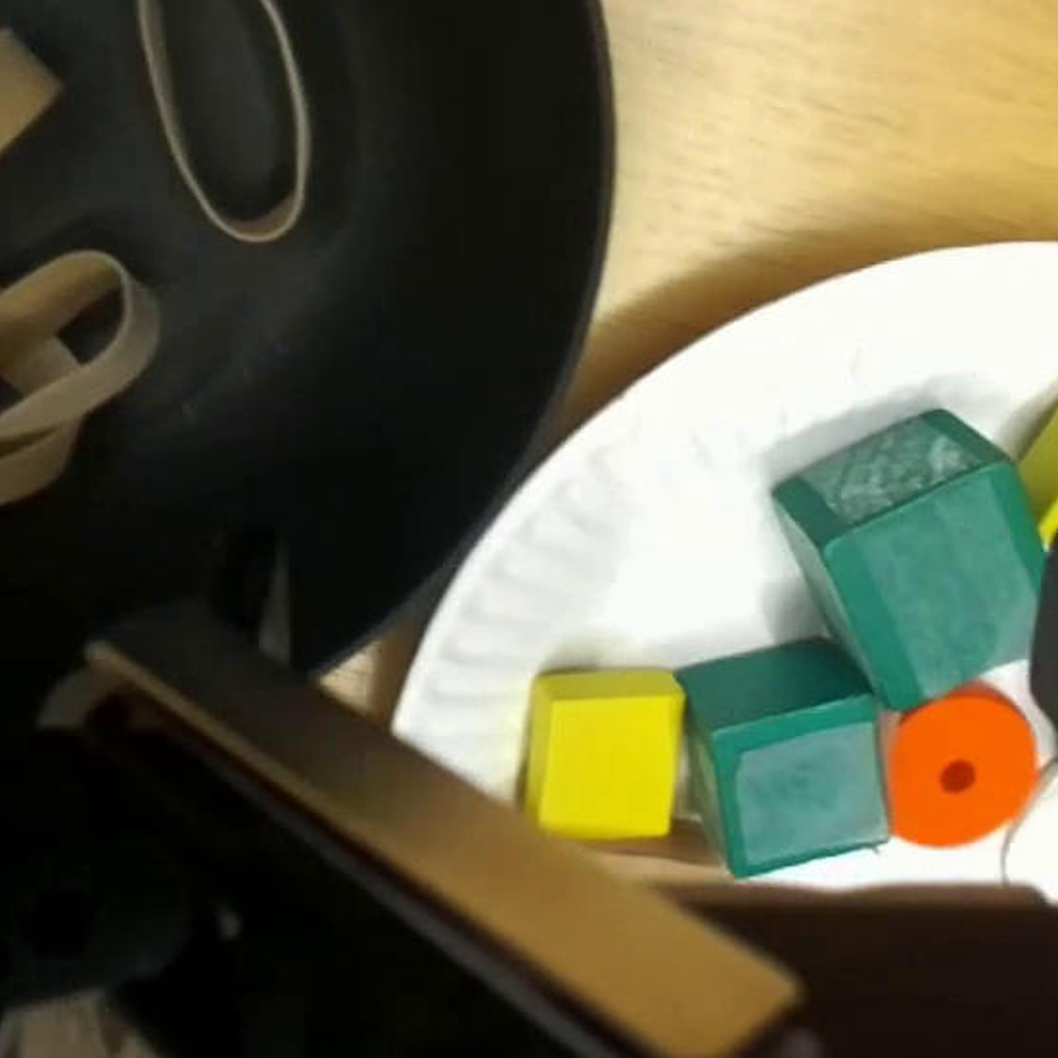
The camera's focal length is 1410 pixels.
Find the distance between the plate seen at (631, 572) and the camera.
=> 27.2 cm.
Grasp planning: width of the green block seen at (903, 514)?
=> 4.0 cm.
the depth at the green block seen at (903, 514)?
=> 24.8 cm.
